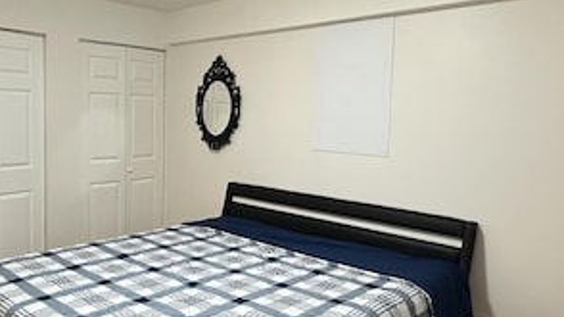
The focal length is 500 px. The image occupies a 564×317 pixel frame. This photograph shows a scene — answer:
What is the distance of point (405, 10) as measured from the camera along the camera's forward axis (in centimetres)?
316

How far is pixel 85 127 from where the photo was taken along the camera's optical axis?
4.17 metres

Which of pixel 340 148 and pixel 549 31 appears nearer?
pixel 549 31

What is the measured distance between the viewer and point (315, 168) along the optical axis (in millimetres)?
3763

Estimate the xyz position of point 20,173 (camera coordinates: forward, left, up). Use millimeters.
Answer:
(3775, 2075, -119)

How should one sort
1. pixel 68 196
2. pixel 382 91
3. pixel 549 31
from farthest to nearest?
pixel 68 196 > pixel 382 91 > pixel 549 31

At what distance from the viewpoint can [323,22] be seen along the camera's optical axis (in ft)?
11.6

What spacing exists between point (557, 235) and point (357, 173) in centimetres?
123

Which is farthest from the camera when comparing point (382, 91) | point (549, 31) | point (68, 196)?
point (68, 196)

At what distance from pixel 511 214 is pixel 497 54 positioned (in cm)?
90

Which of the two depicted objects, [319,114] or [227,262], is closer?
[227,262]

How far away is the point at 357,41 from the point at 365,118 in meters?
0.53

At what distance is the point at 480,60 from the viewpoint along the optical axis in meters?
2.97

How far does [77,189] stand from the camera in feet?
13.7

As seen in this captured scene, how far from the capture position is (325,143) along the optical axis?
3683 millimetres

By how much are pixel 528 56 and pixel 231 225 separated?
224 centimetres

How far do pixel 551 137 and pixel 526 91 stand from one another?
0.92 ft

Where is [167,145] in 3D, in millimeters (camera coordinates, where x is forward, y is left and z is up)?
(4901, 1158, 138)

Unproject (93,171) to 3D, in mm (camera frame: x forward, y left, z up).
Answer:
(4277, 1681, -116)

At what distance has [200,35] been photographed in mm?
4396

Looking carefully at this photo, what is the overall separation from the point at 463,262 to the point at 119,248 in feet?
6.63

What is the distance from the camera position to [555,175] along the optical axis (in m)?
2.77
